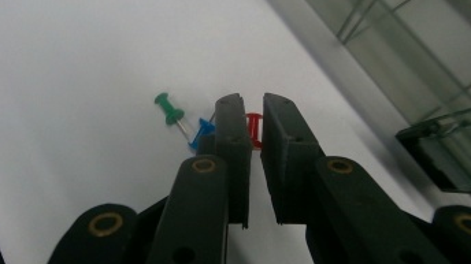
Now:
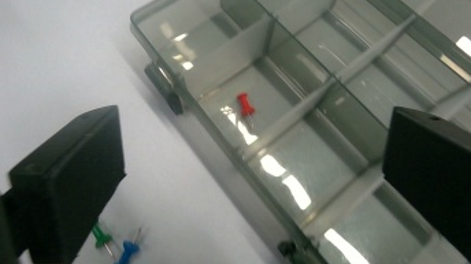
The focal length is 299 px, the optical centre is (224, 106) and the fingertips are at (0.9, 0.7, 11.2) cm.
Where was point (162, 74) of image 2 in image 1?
out of view
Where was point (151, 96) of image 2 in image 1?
out of view
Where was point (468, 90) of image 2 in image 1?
out of view
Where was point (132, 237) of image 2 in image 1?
[208, 115]
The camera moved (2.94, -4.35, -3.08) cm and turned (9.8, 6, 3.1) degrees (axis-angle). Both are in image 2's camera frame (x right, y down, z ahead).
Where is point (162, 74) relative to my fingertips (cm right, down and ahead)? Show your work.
In image 1: out of view, so can't triangulate
Depth ≈ 15.7 cm
Right of the camera = (x - centre x) × depth / focal length = (162 - 224) × 15.7 / 299 = -3.3 cm
Down from the camera = (y - centre y) × depth / focal length = (74 - 106) × 15.7 / 299 = -1.7 cm
From the fingertips = (right, down, depth) - fingertips = (-3.3, -1.7, 15.7) - (0.9, 0.7, 11.2) = (-4.2, -2.4, 4.5) cm
Would closing now pinch that exact spot? no
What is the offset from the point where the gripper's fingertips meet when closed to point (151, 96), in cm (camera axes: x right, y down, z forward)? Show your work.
In image 1: out of view, so can't triangulate
Depth ≈ 19.1 cm
Right of the camera = (x - centre x) × depth / focal length = (151 - 224) × 19.1 / 299 = -4.7 cm
Down from the camera = (y - centre y) × depth / focal length = (96 - 106) × 19.1 / 299 = -0.6 cm
From the fingertips = (right, down, depth) - fingertips = (-4.7, -0.6, 19.1) - (0.9, 0.7, 11.2) = (-5.6, -1.3, 7.9) cm
Would closing now pinch that exact spot? no
